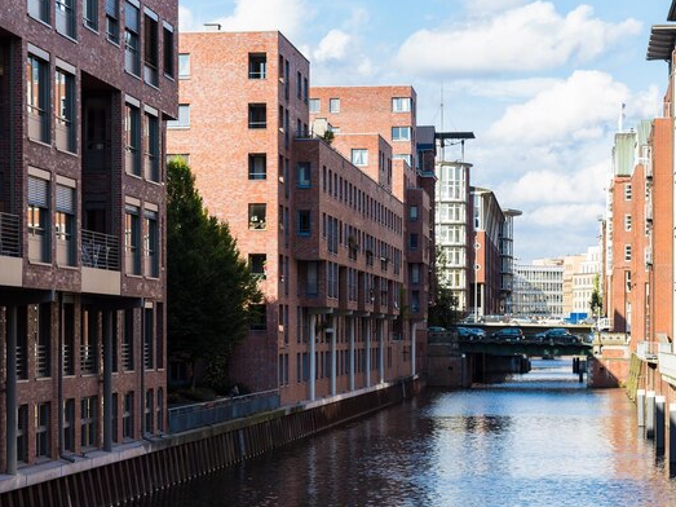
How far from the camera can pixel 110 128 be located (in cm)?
5093

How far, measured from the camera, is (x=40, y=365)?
1758 inches

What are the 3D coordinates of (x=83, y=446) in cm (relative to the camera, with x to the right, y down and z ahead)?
(-828, 628, 4782)

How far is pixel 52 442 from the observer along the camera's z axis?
44631 mm

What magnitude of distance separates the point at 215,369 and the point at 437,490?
24.6 metres

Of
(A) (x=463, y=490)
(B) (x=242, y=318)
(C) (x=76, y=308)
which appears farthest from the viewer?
(B) (x=242, y=318)

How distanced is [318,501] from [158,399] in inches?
325

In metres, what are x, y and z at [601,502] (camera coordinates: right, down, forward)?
(9.38, 8.85, 52.19)

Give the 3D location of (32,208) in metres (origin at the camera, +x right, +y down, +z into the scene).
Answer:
(-8.78, -1.28, 42.32)

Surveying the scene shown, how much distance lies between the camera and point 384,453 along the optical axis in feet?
234

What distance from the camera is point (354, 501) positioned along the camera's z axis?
171 ft

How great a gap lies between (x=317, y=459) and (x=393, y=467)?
403 cm

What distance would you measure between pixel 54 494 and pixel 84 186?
40.5ft

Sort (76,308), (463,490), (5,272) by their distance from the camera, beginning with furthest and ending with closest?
(463,490) > (76,308) > (5,272)

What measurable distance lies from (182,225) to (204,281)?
3.16 m

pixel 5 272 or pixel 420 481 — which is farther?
pixel 420 481

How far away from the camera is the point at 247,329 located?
76226 mm

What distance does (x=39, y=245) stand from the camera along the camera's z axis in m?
42.3

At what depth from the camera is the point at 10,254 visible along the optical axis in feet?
133

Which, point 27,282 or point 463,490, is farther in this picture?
point 463,490

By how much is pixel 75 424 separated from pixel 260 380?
32.2 metres

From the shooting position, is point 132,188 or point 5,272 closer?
point 5,272

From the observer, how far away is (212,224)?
73673 millimetres
